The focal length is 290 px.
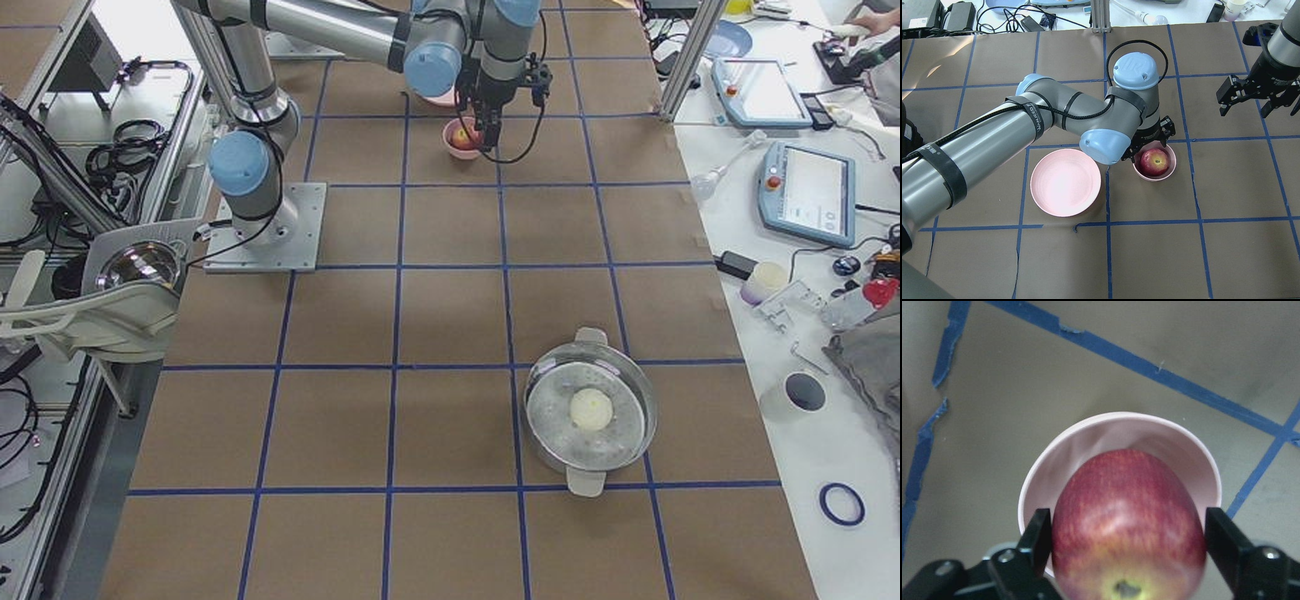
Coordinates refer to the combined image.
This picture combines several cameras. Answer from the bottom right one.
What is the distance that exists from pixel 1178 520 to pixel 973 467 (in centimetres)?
14.5

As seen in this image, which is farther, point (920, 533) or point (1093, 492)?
point (920, 533)

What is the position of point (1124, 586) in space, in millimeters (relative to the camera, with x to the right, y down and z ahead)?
(8, 57, 122)

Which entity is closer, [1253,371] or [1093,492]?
[1093,492]

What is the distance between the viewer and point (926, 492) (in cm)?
20.4

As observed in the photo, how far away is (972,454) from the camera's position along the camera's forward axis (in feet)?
0.651

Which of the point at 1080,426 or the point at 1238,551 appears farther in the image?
the point at 1080,426

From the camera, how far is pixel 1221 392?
0.207 metres

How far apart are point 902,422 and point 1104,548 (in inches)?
6.11

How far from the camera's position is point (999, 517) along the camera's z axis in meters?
0.220

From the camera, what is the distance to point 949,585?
8.9 cm

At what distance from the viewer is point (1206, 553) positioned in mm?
140

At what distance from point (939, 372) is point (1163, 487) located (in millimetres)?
149

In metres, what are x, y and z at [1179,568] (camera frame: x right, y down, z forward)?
(0.031, 0.050, 0.123)

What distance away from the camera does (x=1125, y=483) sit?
0.452 ft

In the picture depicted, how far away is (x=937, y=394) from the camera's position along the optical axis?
18.1cm

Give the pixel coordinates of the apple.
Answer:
(1129, 519)

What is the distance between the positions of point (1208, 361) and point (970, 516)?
0.666 feet
